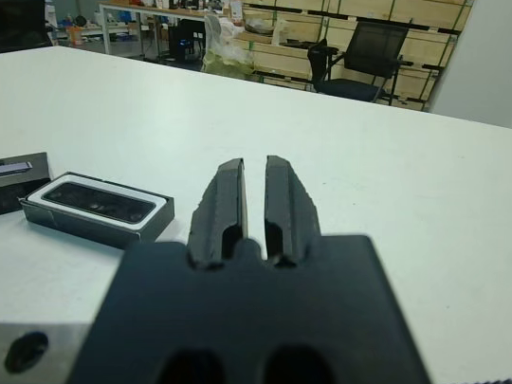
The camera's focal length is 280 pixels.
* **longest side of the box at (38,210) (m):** 0.108
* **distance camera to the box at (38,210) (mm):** 211
